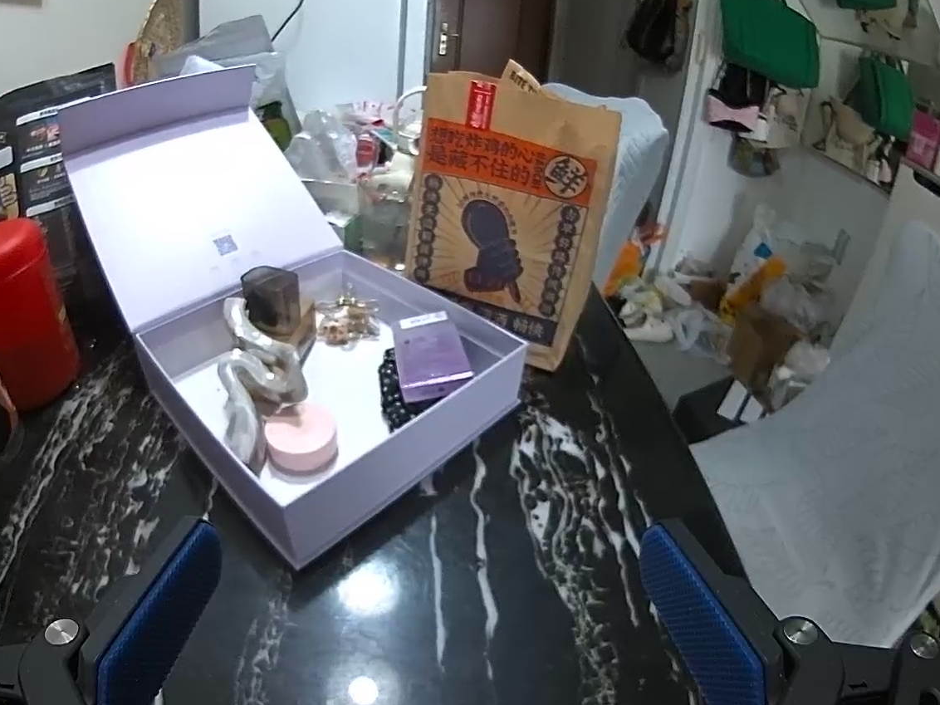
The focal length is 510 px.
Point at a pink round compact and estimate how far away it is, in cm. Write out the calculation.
Position in the image: (301, 434)
Endpoints: (267, 444), (336, 432)
Apparent size = √((336 − 267)² + (444 − 432)²) = 70 px
Actual size ≈ 4.7 cm
Depth = focal length × actual size ÷ apparent size = 510 × 4.7 ÷ 70 = 34.2 cm
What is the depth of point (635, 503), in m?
0.333
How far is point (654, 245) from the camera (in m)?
1.985
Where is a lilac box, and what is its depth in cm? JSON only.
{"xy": [185, 194], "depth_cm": 42.2}
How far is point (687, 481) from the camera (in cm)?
35.1
